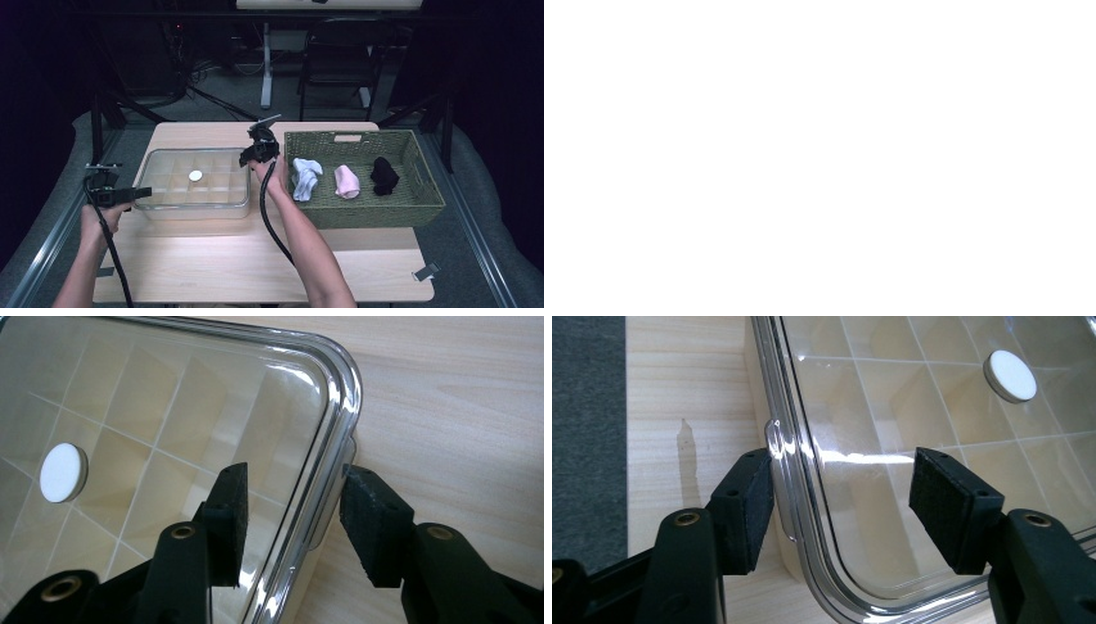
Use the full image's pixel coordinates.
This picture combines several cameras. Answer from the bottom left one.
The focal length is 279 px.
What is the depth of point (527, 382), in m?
0.142
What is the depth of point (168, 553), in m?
0.065
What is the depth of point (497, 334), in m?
0.150
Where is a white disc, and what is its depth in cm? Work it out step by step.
Position in the image: (62, 470)
Edge pixels: (64, 443), (64, 501)
Apparent span = 501 − 443 = 58 px
Real span ≈ 3.3 cm
Distance from the camera = focal length × real span ÷ apparent span = 279 × 3.3 ÷ 58 = 15.9 cm
